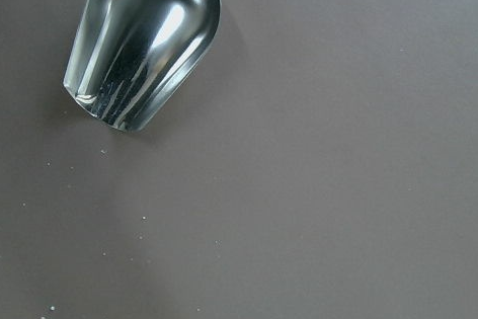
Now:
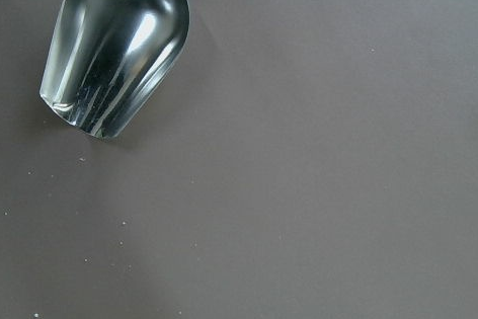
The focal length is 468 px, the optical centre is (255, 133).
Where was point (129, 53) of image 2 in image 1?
[155, 45]
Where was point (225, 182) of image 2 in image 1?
[247, 180]
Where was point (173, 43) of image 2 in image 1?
[202, 35]
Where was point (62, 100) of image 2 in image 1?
[86, 92]
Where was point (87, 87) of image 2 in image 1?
[111, 79]
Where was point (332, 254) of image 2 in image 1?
[354, 256]
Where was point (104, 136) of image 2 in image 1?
[128, 129]
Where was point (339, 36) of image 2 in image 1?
[368, 35]
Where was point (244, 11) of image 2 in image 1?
[272, 6]
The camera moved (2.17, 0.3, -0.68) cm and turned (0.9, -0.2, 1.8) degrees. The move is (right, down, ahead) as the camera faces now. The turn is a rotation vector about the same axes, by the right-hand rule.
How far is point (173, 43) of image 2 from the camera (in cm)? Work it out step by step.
In image 1: (202, 35)
Lens distortion: small
Without the rotation = (202, 35) rotated by (-0.9, 0.2, -1.8) degrees = (201, 44)
Shift in x = 201 - 173 = 28 px
Pixels from centre = 201 - 255 = -54 px
Depth = (focal length × move right - pixels from centre × move ahead) / shift = (468 × 2.17 - (-54) × (-0.68)) / 28 = (1015.56 - 36.72) / 28 = 978.84 / 28 = 35.0 cm
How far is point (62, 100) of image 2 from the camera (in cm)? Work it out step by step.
In image 1: (86, 92)
Lens distortion: small
Without the rotation = (86, 92) rotated by (-0.9, 0.2, -1.8) degrees = (87, 105)
Shift in x = 87 - 62 = 25 px
Pixels from centre = 87 - 255 = -168 px
Depth = (focal length × move right - pixels from centre × move ahead) / shift = (468 × 2.17 - (-168) × (-0.68)) / 25 = (1015.56 - 114.24) / 25 = 901.32 / 25 = 36.1 cm
